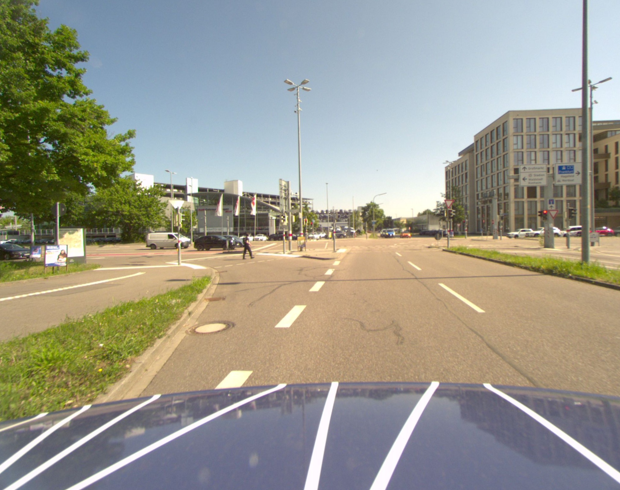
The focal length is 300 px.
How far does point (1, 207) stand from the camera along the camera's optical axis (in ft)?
55.2

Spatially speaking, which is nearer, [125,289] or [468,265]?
[125,289]

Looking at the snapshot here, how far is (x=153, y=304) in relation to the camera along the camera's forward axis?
23.9 ft

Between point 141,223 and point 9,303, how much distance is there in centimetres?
5203

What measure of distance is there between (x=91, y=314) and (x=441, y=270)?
11.1 meters

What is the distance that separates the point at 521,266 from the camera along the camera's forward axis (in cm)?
1040

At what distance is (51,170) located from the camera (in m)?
14.9

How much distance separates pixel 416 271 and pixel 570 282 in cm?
505

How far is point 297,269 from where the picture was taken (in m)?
13.5

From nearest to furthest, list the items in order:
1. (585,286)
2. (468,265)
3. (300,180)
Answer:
1. (585,286)
2. (468,265)
3. (300,180)

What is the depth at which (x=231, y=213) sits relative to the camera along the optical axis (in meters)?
74.2

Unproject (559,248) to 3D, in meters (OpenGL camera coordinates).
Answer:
(21.42, -0.30, -23.55)

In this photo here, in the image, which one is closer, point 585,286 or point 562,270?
point 585,286

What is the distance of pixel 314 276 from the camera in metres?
11.5

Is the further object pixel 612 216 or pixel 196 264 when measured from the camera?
pixel 612 216

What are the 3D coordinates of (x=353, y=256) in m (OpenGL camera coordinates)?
(2.93, -0.76, -19.12)

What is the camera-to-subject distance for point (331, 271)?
12665mm

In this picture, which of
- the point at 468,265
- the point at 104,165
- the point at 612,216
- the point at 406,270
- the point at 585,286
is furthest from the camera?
the point at 612,216

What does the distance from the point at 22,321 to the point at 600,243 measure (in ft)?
142

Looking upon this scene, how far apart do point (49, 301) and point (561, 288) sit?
521 inches

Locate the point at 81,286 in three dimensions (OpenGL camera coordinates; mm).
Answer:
(-7465, -1351, -10610)

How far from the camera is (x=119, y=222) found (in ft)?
180

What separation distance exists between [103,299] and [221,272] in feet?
21.2
